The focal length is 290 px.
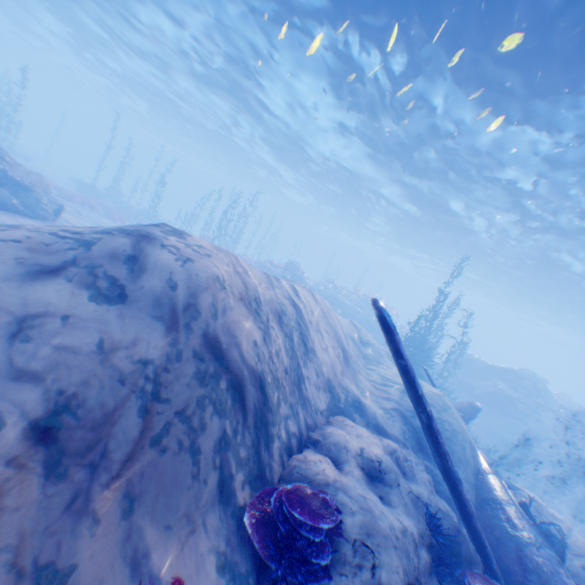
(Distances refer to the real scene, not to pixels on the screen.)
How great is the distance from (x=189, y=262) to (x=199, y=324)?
1.06 meters

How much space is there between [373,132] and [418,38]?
7.16m

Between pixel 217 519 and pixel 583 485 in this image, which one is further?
pixel 583 485

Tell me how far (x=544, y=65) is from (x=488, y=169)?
680 cm

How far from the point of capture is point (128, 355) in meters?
3.34

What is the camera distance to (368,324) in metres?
28.5

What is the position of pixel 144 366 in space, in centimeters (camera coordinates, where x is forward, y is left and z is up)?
(342, 173, -86)

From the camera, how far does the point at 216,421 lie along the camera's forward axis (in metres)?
3.83

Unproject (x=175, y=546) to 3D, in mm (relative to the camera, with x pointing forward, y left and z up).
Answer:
(3039, 1220, -2635)

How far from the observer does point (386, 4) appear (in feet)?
31.7

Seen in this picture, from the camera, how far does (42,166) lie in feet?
106

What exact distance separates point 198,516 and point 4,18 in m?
55.3

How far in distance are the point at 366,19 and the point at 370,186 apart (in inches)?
636

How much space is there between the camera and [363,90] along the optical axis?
14.3m

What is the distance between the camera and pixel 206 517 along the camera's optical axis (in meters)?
3.45

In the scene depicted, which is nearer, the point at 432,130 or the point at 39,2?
the point at 432,130

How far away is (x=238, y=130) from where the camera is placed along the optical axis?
2956 centimetres

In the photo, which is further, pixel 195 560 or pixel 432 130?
pixel 432 130

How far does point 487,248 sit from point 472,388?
40.5 feet

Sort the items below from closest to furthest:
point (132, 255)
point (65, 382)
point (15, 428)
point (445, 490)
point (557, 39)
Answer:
1. point (15, 428)
2. point (65, 382)
3. point (132, 255)
4. point (445, 490)
5. point (557, 39)

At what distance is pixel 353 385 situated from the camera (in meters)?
8.44

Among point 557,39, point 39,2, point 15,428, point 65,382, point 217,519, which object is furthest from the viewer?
point 39,2

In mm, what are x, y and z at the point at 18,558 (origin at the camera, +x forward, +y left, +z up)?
(2178, 2038, -1977)
